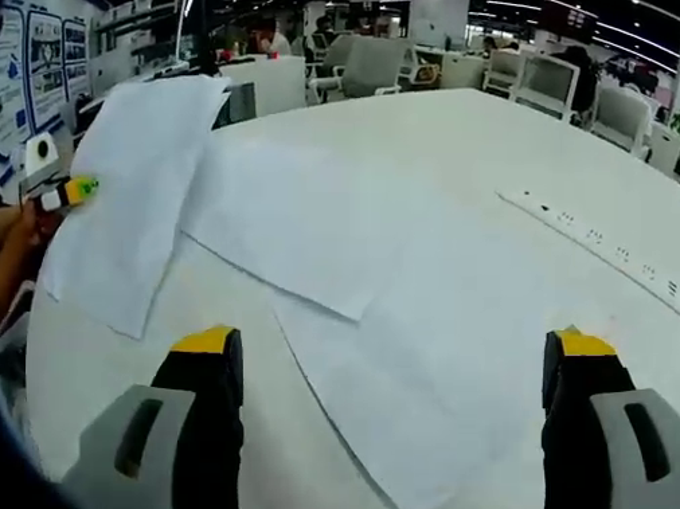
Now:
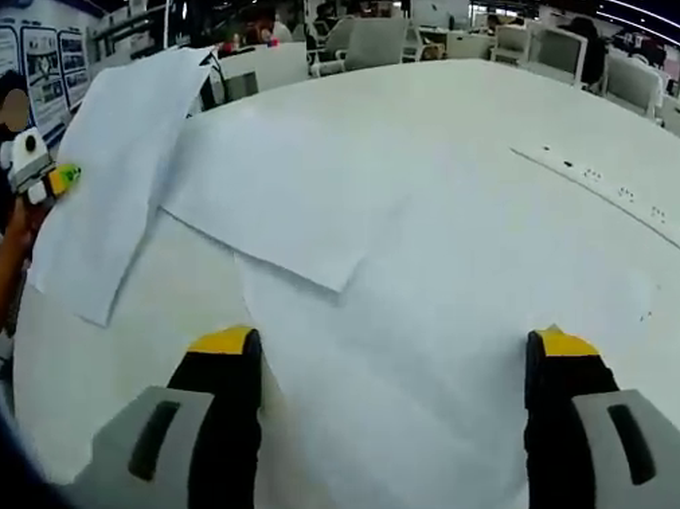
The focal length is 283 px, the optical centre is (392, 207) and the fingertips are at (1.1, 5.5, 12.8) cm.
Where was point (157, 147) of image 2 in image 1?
[181, 172]
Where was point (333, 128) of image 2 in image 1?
[341, 163]
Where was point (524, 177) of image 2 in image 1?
[506, 222]
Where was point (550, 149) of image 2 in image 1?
[530, 194]
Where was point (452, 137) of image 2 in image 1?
[445, 179]
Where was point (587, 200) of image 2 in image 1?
[559, 243]
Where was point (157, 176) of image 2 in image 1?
[180, 200]
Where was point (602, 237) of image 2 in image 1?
[567, 276]
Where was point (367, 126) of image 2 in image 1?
[371, 164]
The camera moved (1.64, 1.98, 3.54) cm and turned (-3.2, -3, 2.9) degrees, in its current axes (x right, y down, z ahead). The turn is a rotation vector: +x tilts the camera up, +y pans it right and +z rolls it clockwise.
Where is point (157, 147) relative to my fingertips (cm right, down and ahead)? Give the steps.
In image 1: (181, 172)
Lens distortion: too large to triangulate
Depth by eye ≈ 18.9 cm
Right of the camera ≈ -21.6 cm
Down from the camera ≈ -5.6 cm
From the fingertips = (right, down, depth) − fingertips = (-21.6, -5.6, 18.9) − (1.1, 5.5, 12.8) = (-22.7, -11.1, 6.1) cm
Between the fingers? no
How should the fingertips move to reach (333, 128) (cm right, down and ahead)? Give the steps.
In image 1: (341, 163)
Lens distortion: too large to triangulate
Depth by eye ≈ 30.7 cm
Right of the camera ≈ -6.7 cm
Down from the camera ≈ -9.0 cm
From the fingertips = (right, down, depth) − fingertips = (-6.7, -9.0, 30.7) − (1.1, 5.5, 12.8) = (-7.8, -14.5, 17.9) cm
Between the fingers? no
